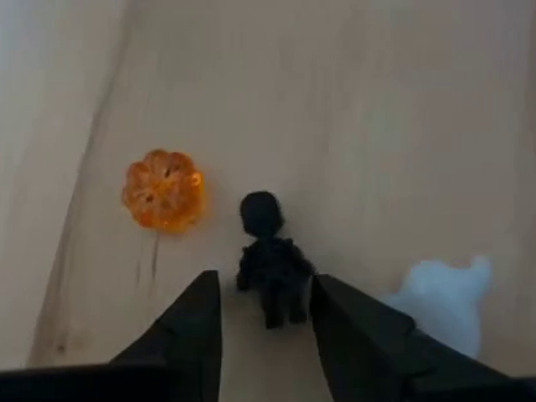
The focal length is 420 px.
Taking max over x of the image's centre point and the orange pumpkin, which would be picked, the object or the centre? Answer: the centre
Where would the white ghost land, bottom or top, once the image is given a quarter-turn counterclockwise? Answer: top
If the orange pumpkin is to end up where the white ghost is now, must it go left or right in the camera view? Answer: right
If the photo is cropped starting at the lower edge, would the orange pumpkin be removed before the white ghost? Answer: no
